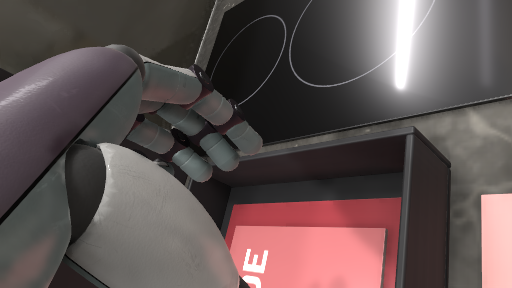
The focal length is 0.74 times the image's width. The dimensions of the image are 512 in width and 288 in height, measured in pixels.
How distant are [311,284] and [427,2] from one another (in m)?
0.279

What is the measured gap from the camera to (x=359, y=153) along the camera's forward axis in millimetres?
293

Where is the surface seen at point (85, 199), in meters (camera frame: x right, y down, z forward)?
(-0.034, 0.011, 0.077)

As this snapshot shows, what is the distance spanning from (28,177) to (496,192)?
0.275 m

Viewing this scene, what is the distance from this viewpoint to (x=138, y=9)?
0.634m

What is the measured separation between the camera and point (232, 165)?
218 millimetres

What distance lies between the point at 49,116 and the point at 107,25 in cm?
57.4

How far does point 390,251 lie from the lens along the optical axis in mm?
277

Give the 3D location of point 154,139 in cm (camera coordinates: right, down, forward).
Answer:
(-5.3, -0.2, 20.1)

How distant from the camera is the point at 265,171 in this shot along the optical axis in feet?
1.239

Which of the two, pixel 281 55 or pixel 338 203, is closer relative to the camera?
pixel 338 203

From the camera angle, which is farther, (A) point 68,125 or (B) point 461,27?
(B) point 461,27

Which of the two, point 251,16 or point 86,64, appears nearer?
point 86,64

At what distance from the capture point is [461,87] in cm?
30.0

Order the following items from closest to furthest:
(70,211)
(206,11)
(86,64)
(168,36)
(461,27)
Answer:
1. (70,211)
2. (86,64)
3. (461,27)
4. (168,36)
5. (206,11)

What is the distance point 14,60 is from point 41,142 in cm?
51.5

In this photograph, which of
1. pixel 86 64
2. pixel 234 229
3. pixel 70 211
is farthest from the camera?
pixel 234 229

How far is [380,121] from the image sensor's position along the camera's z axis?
0.342 m

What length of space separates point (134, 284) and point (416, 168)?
203mm

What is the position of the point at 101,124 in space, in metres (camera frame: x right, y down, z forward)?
(-0.037, -0.005, 0.091)

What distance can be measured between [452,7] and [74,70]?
34.4cm

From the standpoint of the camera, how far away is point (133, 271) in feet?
0.270

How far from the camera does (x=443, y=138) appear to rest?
0.298 m
